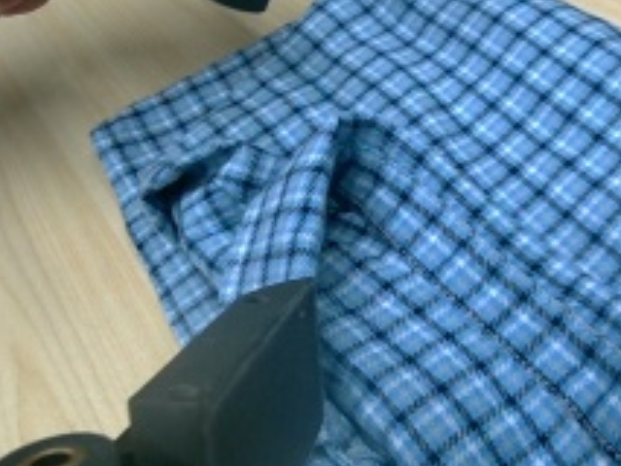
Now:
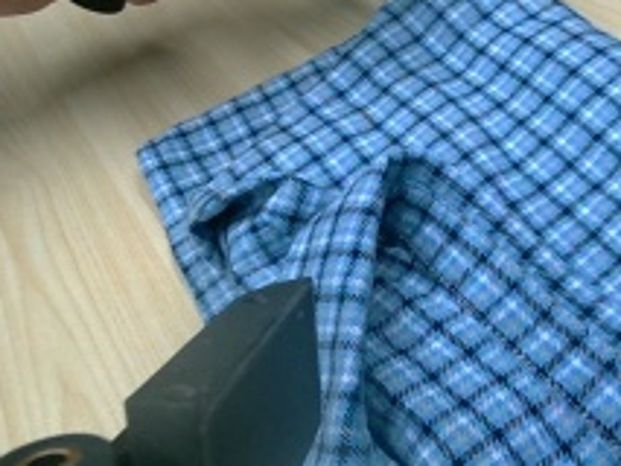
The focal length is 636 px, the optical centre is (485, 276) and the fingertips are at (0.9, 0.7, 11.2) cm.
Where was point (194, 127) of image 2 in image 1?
[148, 107]
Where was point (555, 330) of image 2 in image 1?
[503, 286]
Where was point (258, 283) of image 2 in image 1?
[210, 250]
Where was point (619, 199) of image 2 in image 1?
[564, 156]
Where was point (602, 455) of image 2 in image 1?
[547, 409]
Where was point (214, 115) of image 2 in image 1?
[168, 94]
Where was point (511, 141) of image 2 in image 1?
[460, 105]
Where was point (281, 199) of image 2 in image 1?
[235, 165]
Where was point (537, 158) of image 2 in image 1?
[486, 121]
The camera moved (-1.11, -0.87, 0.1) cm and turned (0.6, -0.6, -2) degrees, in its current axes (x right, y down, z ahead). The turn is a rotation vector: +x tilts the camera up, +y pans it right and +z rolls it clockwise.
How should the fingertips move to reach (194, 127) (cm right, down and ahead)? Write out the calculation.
In image 1: (148, 107)
Lens distortion: small
Corrected for the turn = (148, 107) rotated by (-0.6, 0.6, 2) degrees = (163, 104)
Parallax in x = 163 - 194 = -31 px
Pixels from centre = 163 - 485 = -322 px
Depth = (focal length * move right - pixels from centre * move ahead) / parallax = (636 * (-1.11) - (-322) * 0.1) / (-31) = (-705.96 - (-32.2)) / (-31) = -673.76 / (-31) = 21.7 cm
Right of the camera = (x - centre x) * depth / focal length = (194 - 485) * 21.7 / 636 = -9.9 cm
Down from the camera = (y - centre y) * depth / focal length = (127 - 276) * 21.7 / 636 = -5.1 cm
From the fingertips = (right, down, depth) - fingertips = (-9.9, -5.1, 21.7) - (0.9, 0.7, 11.2) = (-10.8, -5.8, 10.5) cm
Between the fingers? no
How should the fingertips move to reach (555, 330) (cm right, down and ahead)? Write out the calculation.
In image 1: (503, 286)
Lens distortion: small
Corrected for the turn = (503, 286) rotated by (-0.6, 0.6, 2) degrees = (509, 293)
Parallax in x = 509 - 555 = -46 px
Pixels from centre = 509 - 485 = 24 px
Depth = (focal length * move right - pixels from centre * move ahead) / parallax = (636 * (-1.11) - 24 * 0.1) / (-46) = (-705.96 - 2.4) / (-46) = -708.36 / (-46) = 15.4 cm
Right of the camera = (x - centre x) * depth / focal length = (555 - 485) * 15.4 / 636 = 1.7 cm
Down from the camera = (y - centre y) * depth / focal length = (330 - 276) * 15.4 / 636 = 1.3 cm
From the fingertips = (right, down, depth) - fingertips = (1.7, 1.3, 15.4) - (0.9, 0.7, 11.2) = (0.8, 0.6, 4.2) cm
Between the fingers? no
